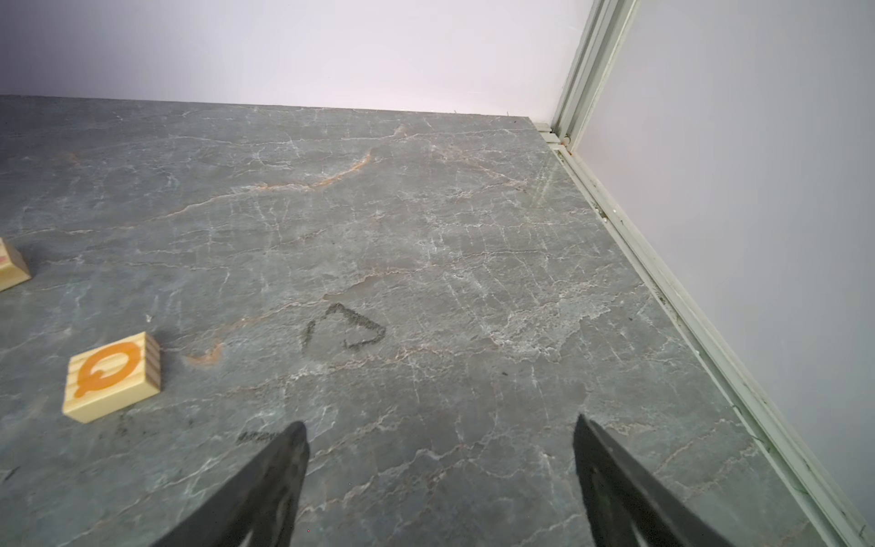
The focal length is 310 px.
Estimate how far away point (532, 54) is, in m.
0.366
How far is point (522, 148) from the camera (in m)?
0.366
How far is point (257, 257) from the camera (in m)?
0.221
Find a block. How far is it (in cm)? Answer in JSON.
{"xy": [114, 374], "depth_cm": 14.9}
